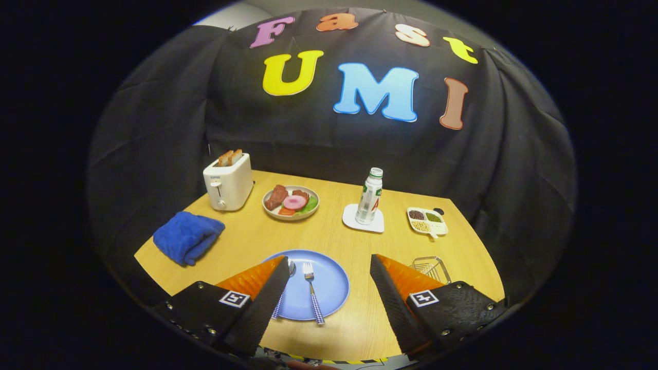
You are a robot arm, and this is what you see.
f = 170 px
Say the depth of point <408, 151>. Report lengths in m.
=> About 0.664m
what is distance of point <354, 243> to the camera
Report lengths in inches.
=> About 17.8in
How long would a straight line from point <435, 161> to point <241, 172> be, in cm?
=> About 79.6cm
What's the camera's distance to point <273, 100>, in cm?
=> About 64.9cm
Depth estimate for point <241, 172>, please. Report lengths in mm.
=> About 516mm
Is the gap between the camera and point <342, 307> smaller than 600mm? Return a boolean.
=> True
